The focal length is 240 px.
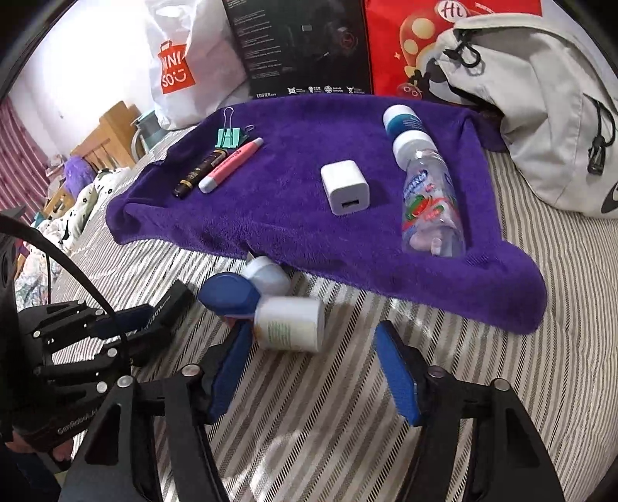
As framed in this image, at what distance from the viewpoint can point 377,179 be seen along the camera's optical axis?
17.8 cm

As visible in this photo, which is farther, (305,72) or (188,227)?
(305,72)

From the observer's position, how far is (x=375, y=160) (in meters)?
0.193

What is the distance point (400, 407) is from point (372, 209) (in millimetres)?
130

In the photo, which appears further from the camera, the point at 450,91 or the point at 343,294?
the point at 450,91

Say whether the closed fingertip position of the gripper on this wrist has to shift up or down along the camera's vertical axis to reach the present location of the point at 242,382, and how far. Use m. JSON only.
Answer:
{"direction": "down", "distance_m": 0.033}

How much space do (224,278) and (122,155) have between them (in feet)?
3.329

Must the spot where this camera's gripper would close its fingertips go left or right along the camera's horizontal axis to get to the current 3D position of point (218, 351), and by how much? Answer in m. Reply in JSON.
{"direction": "left", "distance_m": 0.039}

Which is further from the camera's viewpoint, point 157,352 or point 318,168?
point 318,168

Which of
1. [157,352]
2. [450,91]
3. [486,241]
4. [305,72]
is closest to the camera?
[486,241]

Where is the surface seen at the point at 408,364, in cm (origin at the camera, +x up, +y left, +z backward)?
(-3.8, -3.5, -7.8)

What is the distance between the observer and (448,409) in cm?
5.3

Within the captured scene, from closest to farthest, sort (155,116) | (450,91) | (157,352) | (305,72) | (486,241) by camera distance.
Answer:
(486,241) → (157,352) → (450,91) → (305,72) → (155,116)

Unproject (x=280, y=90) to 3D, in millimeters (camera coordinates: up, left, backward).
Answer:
(283, 56, -314)

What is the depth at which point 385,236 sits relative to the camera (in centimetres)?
14.9

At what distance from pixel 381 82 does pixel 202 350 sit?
35.1 cm

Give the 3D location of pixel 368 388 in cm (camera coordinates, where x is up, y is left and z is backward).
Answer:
(-6.5, -2.8, -10.8)

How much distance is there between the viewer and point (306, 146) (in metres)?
0.223

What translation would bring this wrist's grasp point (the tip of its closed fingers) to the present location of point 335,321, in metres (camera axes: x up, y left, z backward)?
(0.003, -0.011, -0.002)

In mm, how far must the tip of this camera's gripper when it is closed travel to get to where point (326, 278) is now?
31

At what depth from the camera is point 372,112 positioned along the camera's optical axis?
0.705 ft

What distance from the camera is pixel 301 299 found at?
116 millimetres

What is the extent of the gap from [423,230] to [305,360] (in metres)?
0.095

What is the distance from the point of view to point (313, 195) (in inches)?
7.14

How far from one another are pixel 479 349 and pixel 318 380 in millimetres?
92

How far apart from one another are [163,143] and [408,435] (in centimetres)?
55.8

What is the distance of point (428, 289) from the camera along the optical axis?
0.345 feet
